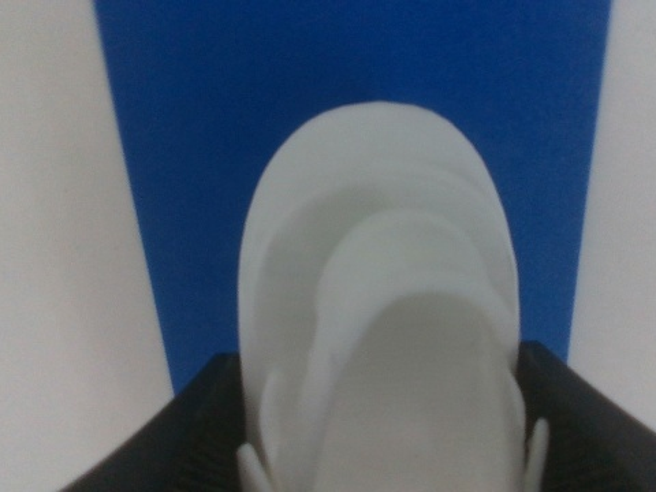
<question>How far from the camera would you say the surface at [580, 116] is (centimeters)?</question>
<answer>13.2 cm.</answer>
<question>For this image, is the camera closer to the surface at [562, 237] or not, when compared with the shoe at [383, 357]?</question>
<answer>Nope.</answer>
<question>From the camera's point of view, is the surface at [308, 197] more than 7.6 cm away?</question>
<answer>Yep.</answer>
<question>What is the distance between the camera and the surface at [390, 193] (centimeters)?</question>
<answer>12.0 cm.</answer>
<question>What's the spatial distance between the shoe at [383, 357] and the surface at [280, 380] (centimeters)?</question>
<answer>2.1 cm.</answer>
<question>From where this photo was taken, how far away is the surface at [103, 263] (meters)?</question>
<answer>0.163 m.</answer>
